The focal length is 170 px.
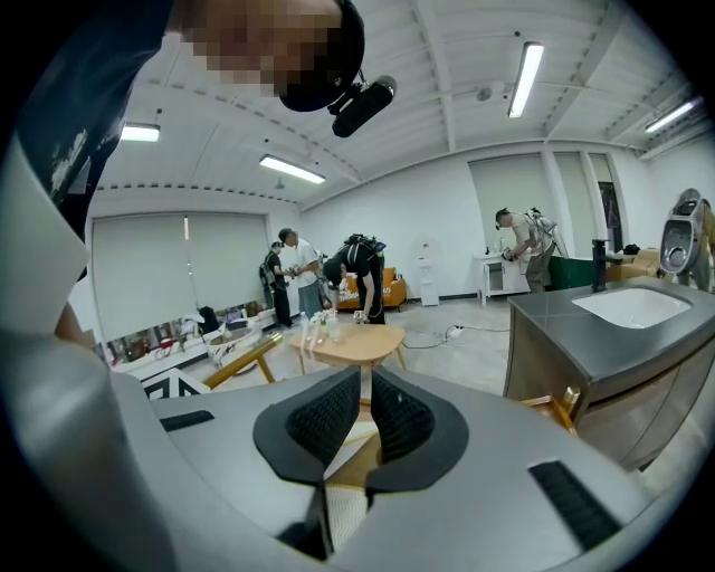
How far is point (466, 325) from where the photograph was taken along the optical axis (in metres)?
1.867

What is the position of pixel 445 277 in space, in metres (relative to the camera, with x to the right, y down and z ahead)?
(1.462, -0.143, 2.962)

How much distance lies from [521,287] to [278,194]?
4.956 metres

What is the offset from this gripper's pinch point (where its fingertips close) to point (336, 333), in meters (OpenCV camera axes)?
(-0.202, 0.293, 1.074)

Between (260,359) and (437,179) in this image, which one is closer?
(260,359)

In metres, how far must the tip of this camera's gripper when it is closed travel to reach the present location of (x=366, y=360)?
0.873

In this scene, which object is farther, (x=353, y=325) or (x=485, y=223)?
(x=485, y=223)

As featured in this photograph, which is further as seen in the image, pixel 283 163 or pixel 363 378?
pixel 283 163

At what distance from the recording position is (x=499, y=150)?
2023 millimetres

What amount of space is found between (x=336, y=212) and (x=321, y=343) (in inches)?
130.51

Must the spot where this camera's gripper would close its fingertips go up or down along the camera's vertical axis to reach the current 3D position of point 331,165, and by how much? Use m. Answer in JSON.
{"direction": "up", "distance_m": 2.007}

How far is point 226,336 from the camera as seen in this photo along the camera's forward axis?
1.866 m

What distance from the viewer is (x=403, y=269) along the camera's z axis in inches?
129.75

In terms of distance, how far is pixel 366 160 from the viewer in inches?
105.44

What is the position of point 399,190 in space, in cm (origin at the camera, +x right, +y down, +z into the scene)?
(64.7, -184.2, 300.4)

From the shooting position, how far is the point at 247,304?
3.005 m

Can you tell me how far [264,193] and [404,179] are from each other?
2.932 metres

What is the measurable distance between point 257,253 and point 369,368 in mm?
3570

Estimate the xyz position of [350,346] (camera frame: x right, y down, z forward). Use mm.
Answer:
(-103, 405, 1072)

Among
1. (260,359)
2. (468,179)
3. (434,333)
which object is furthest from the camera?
(468,179)

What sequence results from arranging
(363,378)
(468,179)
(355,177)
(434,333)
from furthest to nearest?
(355,177), (468,179), (434,333), (363,378)

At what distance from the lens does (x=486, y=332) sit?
160.0 cm

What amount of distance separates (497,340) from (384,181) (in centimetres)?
327.0

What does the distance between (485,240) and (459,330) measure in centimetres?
179.1

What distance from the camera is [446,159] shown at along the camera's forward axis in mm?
2491

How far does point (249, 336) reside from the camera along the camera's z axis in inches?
81.03

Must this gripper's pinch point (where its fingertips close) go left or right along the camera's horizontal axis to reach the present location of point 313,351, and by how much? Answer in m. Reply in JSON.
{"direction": "left", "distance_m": 0.359}
